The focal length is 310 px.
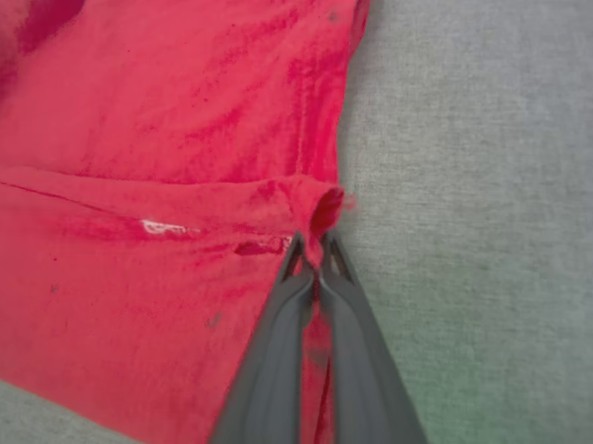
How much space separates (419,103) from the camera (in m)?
0.123

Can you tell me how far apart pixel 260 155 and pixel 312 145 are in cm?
2.1

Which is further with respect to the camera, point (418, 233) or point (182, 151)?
point (182, 151)

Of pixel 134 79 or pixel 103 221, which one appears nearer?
pixel 103 221

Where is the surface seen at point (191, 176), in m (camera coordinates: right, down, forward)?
(-0.045, -0.019, 0.131)

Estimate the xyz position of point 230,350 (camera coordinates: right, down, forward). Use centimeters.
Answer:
(-2.2, 4.4, 10.5)

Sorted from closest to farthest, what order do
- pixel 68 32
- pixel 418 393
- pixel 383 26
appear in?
pixel 418 393 < pixel 383 26 < pixel 68 32

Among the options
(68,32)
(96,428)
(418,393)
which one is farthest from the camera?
(68,32)

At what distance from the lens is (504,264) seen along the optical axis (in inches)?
3.89

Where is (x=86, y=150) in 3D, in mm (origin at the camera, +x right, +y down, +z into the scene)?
(-104, -36, 151)

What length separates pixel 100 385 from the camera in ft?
0.376

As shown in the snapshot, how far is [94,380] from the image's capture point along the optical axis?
0.380ft

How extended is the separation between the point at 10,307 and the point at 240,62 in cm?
15.2

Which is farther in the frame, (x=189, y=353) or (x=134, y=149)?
(x=134, y=149)

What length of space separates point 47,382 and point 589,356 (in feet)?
0.641

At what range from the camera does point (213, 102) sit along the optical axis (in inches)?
5.57

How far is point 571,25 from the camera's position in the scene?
4.75 inches

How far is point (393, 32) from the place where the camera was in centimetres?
13.8

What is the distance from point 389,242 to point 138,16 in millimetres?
193

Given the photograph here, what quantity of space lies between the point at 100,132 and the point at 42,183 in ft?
0.116

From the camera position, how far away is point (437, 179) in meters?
0.112

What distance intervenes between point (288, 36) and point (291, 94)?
0.037 meters

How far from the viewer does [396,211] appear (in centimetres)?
11.1
